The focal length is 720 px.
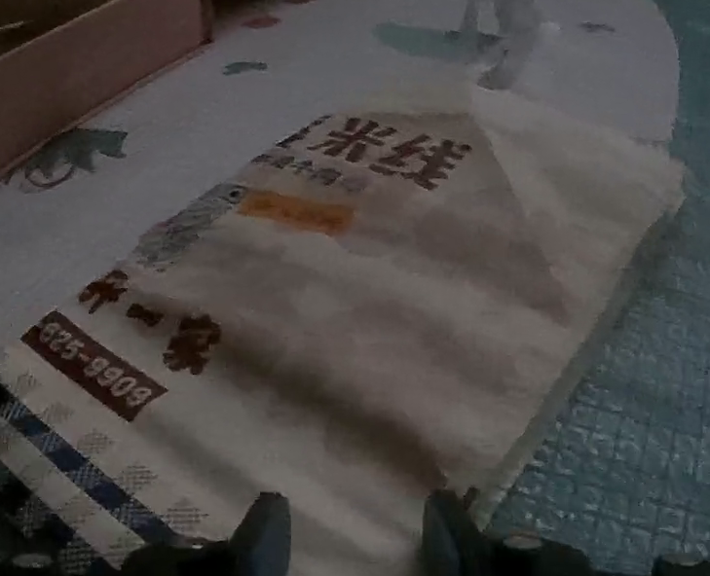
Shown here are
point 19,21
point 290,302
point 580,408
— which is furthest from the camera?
point 19,21

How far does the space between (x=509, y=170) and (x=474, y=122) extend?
0.032 meters

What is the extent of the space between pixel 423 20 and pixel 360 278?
0.286m

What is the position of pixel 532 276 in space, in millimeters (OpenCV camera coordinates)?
(55, -4, 221)

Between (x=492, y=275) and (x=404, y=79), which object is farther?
(x=404, y=79)

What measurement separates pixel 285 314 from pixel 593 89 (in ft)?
0.752

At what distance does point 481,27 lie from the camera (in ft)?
1.411

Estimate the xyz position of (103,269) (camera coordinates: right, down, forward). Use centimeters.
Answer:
(-9.4, -0.8, 26.1)

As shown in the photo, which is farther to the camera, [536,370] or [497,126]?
[497,126]

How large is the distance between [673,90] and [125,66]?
0.301 metres

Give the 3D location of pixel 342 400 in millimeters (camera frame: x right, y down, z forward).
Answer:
(-3, 30, 193)

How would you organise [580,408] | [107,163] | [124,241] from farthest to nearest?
[107,163]
[124,241]
[580,408]

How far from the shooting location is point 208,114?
14.09 inches

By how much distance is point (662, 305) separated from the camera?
0.727ft

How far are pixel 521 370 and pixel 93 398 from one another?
125mm

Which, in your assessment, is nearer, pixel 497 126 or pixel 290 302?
pixel 290 302

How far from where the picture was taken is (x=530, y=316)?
0.210 m

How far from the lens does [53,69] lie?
33.6cm

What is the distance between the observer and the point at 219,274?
234 millimetres

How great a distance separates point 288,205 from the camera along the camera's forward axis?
254 millimetres

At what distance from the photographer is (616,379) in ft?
0.651

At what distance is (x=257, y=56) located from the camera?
16.40 inches

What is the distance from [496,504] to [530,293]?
0.238ft
